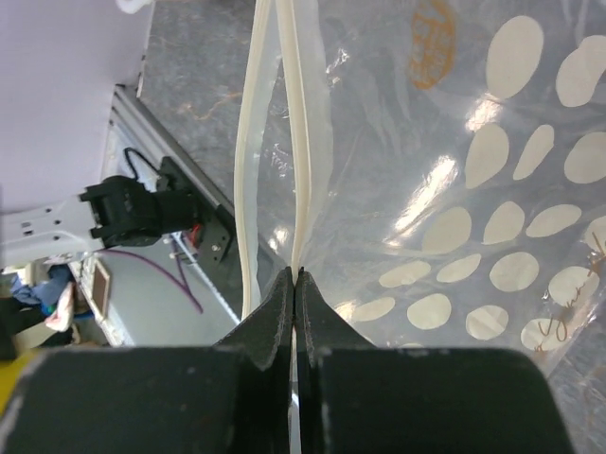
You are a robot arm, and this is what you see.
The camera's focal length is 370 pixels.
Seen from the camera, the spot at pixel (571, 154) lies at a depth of 256 mm.
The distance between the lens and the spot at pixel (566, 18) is 244 mm.
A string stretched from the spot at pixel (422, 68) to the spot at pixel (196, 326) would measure 515 mm.
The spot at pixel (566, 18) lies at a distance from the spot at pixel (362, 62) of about 160 mm.
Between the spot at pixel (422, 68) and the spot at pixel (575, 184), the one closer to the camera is the spot at pixel (575, 184).
